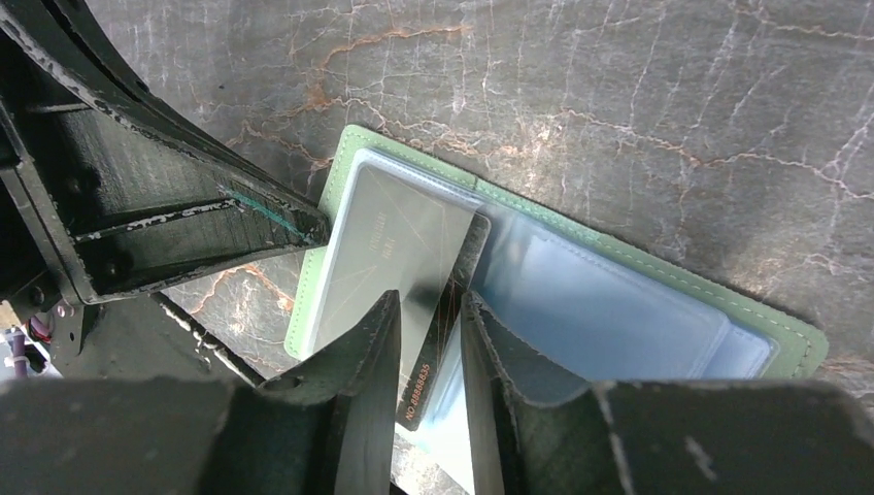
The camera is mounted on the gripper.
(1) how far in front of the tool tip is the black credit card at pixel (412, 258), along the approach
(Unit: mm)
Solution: 14
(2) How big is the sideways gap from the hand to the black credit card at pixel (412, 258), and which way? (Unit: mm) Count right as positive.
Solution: -6
